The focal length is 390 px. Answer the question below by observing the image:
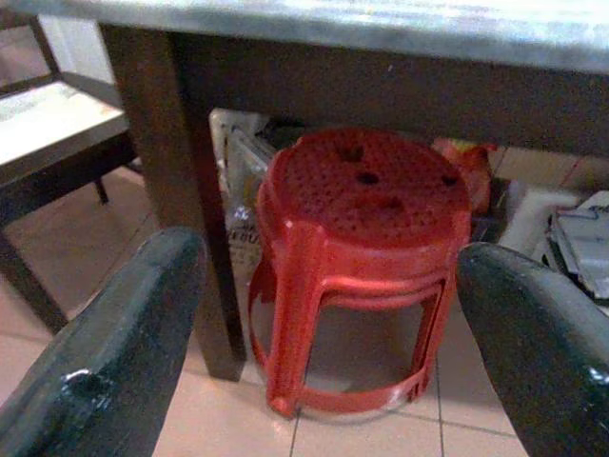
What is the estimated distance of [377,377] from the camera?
0.819m

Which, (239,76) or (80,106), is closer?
(239,76)

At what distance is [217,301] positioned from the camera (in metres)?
0.592

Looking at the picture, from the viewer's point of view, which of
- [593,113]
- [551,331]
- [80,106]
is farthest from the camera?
[80,106]

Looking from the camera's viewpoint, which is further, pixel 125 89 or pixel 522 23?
pixel 125 89

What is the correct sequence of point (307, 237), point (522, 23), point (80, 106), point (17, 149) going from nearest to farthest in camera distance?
1. point (522, 23)
2. point (307, 237)
3. point (17, 149)
4. point (80, 106)

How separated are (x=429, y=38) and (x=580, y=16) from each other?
105 millimetres

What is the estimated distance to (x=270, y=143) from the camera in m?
0.911

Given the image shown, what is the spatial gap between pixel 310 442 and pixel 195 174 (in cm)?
57.5

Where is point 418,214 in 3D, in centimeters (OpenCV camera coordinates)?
(14.2, -1.5, 50.0)

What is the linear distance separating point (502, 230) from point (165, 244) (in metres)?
0.995

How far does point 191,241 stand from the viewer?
3.55 inches

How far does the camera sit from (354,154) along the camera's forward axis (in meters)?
0.598

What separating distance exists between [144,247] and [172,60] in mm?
293

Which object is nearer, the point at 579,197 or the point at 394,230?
the point at 394,230

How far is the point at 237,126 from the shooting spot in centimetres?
85.3

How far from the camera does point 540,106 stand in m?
0.292

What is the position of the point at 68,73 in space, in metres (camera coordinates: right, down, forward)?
(-0.544, -0.345, 0.874)

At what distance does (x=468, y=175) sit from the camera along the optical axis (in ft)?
2.919

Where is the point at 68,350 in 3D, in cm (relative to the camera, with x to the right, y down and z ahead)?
(-3.7, 1.9, 5.9)

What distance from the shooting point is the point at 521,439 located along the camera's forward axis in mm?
76

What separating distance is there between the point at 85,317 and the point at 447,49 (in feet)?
0.820

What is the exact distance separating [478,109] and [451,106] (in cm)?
2.0
